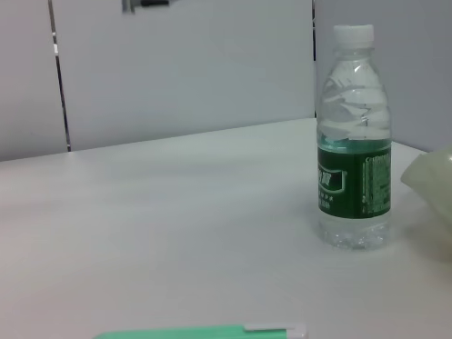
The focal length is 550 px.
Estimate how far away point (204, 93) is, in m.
0.87
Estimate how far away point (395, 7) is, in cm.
73.1
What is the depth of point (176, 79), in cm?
84.5
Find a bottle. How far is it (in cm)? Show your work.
Position in the image: (353, 109)
Edges: (354, 26), (354, 248)
Apparent span = 248 - 26 = 222 px
Actual span ~ 17.5 cm
Distance from the camera = focal length * actual span / apparent span = 550 * 17.5 / 222 = 43.4 cm
